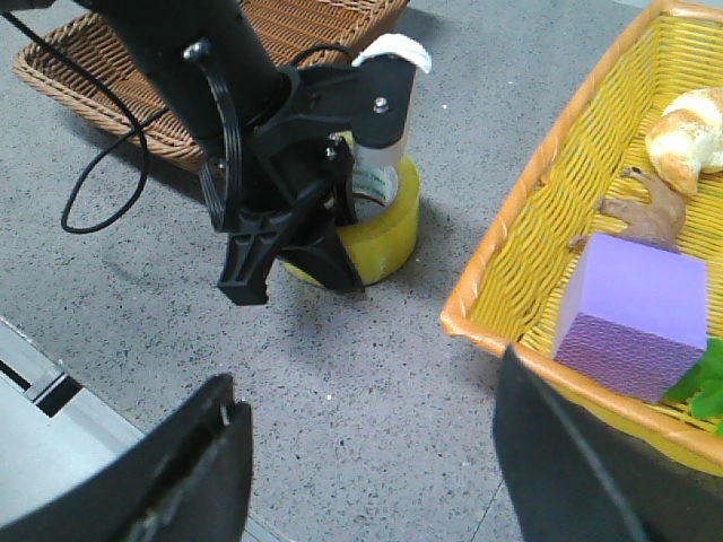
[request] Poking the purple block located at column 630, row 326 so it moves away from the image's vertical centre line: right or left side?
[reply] left
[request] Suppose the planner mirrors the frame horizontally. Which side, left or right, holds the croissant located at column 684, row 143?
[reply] left
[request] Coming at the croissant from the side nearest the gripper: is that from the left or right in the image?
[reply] left
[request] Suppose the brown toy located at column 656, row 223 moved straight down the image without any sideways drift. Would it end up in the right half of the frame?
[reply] yes
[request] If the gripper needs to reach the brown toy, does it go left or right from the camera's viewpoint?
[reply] right
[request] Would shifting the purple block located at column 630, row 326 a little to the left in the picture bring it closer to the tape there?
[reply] yes
